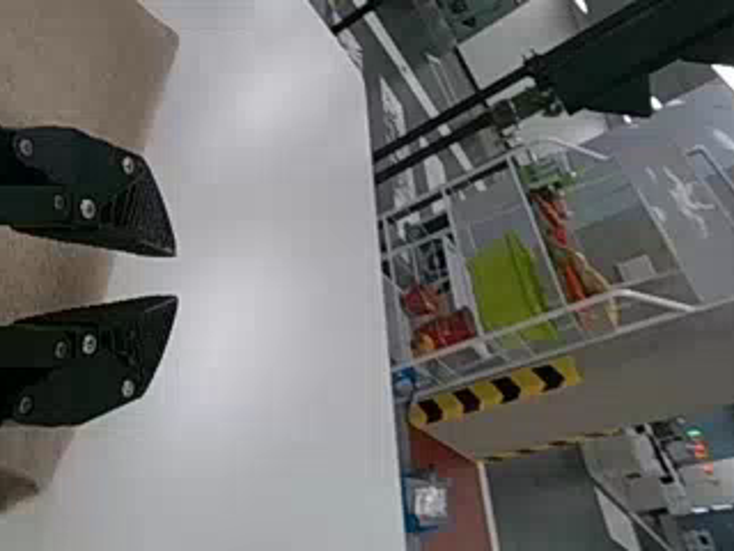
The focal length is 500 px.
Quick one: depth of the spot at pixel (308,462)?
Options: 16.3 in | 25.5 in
16.3 in
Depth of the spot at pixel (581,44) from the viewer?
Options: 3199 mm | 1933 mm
1933 mm
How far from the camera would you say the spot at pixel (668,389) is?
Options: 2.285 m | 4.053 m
2.285 m
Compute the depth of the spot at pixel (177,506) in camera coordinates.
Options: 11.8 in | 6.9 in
11.8 in
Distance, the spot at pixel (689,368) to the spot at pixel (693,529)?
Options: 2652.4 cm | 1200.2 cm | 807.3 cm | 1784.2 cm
1200.2 cm
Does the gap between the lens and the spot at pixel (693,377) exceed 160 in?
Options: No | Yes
No
